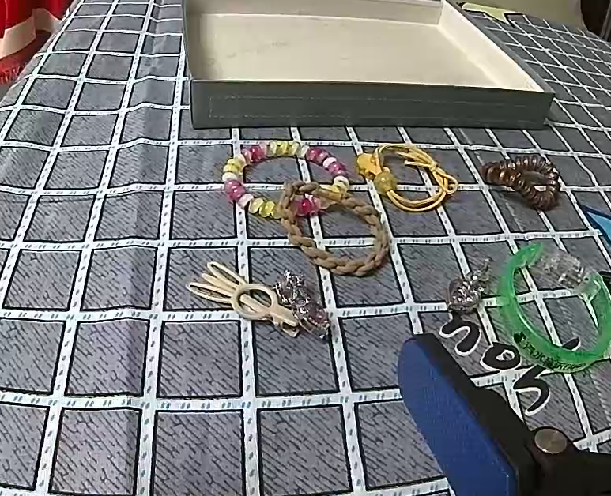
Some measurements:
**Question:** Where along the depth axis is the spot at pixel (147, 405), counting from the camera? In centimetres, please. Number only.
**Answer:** 17.7

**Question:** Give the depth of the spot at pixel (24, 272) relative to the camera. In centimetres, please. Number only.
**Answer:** 21.0

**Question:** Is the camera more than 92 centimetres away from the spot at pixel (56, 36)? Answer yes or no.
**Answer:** no

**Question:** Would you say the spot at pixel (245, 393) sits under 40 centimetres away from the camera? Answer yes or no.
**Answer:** yes

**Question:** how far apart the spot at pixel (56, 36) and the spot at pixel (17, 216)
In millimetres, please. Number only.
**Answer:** 233

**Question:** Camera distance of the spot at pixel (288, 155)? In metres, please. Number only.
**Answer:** 0.296

